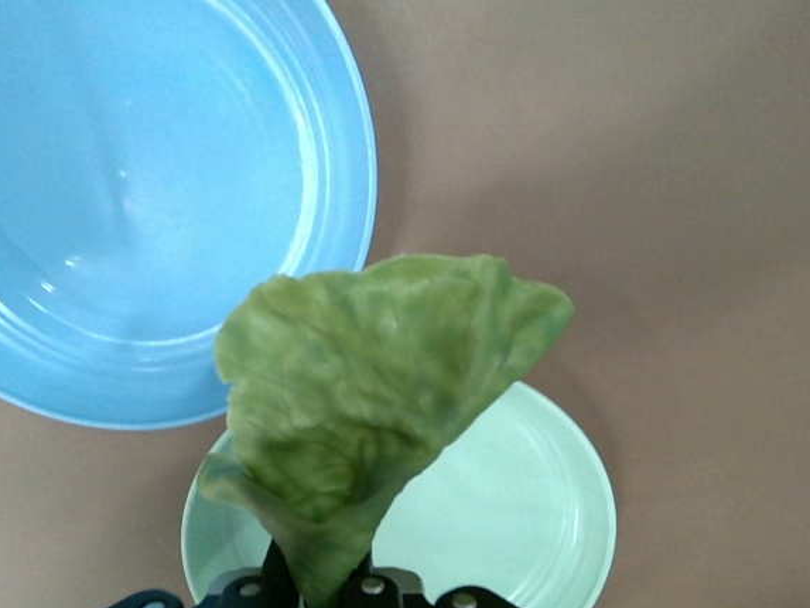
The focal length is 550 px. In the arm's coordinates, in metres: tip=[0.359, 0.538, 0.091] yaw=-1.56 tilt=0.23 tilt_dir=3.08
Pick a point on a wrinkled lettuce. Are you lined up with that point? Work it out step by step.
Wrinkled lettuce: pixel (372, 396)
Spot straight below the gripper: (325, 540)
Gap right in the picture ~ 0.014 m
Gap up in the picture ~ 0.059 m
Picture right, in the arm's axes = (cos(yaw), sin(yaw)) = (cos(-1.56), sin(-1.56)) = (0.011, -1.000)
Picture up, in the arm's axes = (-sin(yaw), cos(yaw)) = (1.000, 0.011)
Move = gap right * picture right + gap up * picture up = 0.014 * (0.011, -1.000) + 0.059 * (1.000, 0.011) = (0.059, -0.013) m
Target = tip + move = (0.359, 0.538) + (0.059, -0.013) = (0.418, 0.525) m
Distance to move = sqrt(0.059**2 + (-0.013)**2) = 0.060 m
Lined up (within 0.02 m)? 0.060 >= 0.02, so no
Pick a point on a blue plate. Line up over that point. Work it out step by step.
Blue plate: pixel (119, 198)
Spot straight below the gripper: (325, 540)
Gap right in the picture ~ -0.086 m
Gap up in the picture ~ 0.093 m
Picture right, in the arm's axes = (cos(yaw), sin(yaw)) = (cos(-1.56), sin(-1.56)) = (0.011, -1.000)
Picture up, in the arm's axes = (-sin(yaw), cos(yaw)) = (1.000, 0.011)
Move = gap right * picture right + gap up * picture up = -0.086 * (0.011, -1.000) + 0.093 * (1.000, 0.011) = (0.092, 0.087) m
Target = tip + move = (0.359, 0.538) + (0.092, 0.087) = (0.451, 0.625) m
Distance to move = sqrt(0.092**2 + 0.087**2) = 0.127 m
Already lined up (within 0.02 m)? 0.127 >= 0.02, so no
